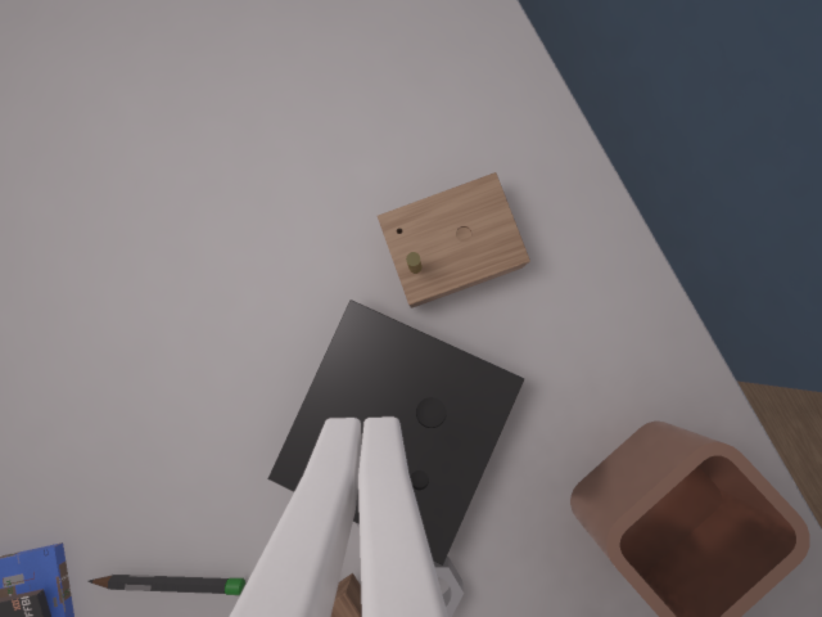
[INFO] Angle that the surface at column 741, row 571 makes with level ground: 90°
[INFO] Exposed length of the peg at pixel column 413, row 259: 0.031m
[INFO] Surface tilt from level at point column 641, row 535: 0°
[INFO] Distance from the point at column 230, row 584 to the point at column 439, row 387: 0.196m
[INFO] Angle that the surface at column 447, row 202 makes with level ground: 0°
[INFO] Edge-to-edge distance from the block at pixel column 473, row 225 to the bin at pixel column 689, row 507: 0.135m
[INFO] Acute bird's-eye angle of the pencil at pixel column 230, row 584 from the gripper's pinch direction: 1°
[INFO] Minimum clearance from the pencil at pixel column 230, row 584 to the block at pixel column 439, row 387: 0.077m
